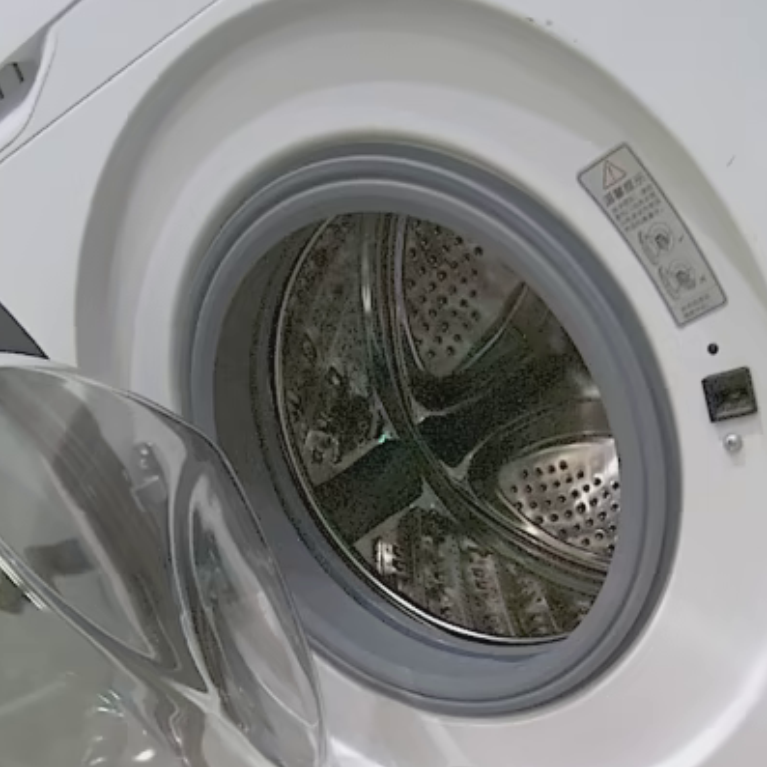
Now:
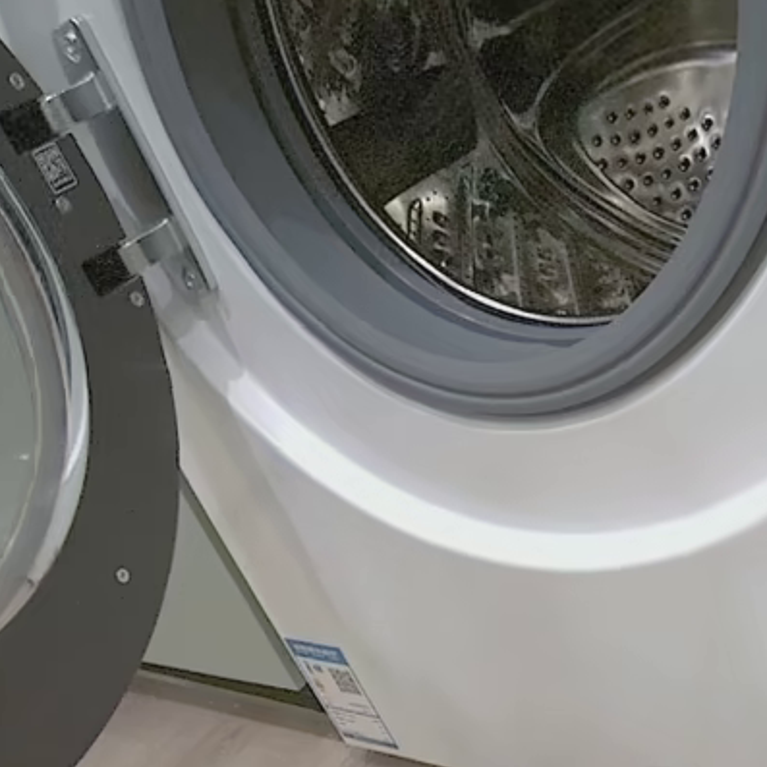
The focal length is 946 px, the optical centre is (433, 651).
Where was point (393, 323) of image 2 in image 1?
[377, 641]
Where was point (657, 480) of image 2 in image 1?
[584, 756]
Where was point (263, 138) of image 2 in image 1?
[277, 509]
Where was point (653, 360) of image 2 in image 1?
[576, 675]
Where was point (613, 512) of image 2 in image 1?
out of view
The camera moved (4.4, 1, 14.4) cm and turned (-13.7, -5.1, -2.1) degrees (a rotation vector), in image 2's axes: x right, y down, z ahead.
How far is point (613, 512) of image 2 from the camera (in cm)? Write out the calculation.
Same point in image 1: out of view, so can't triangulate
Estimated depth ≈ 48.2 cm
